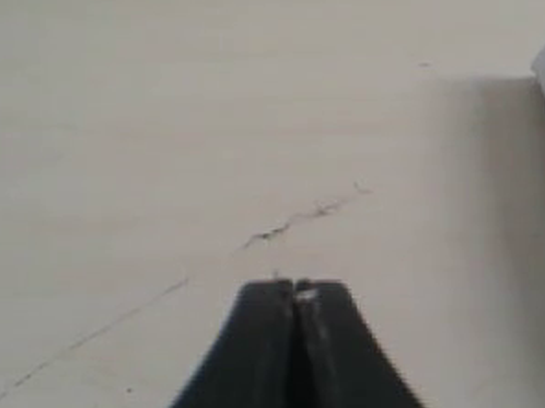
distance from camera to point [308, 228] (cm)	38.9
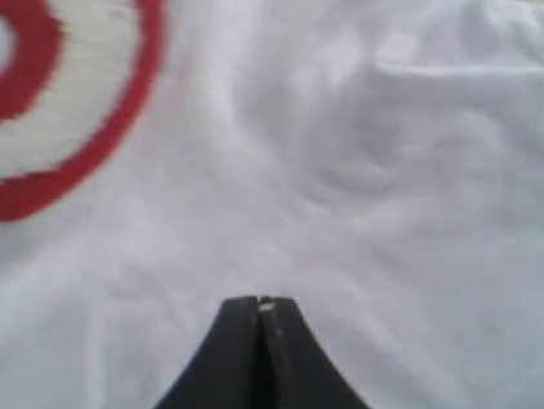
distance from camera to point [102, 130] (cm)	18.8
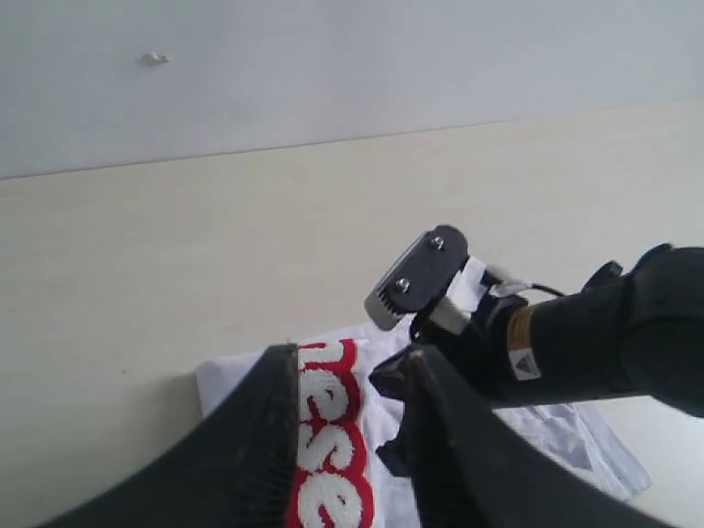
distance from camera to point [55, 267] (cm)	47.9
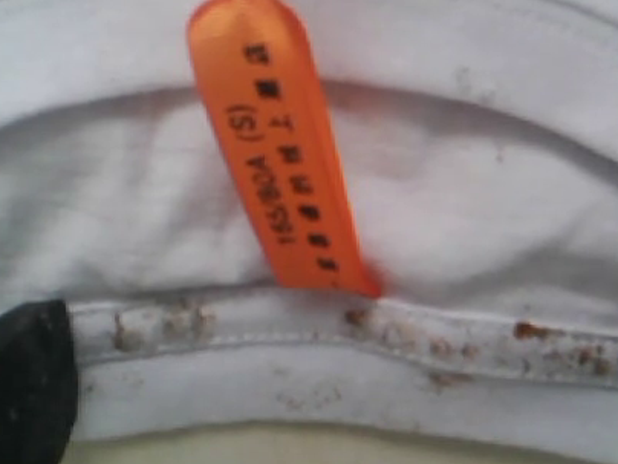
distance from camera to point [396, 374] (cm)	12.5
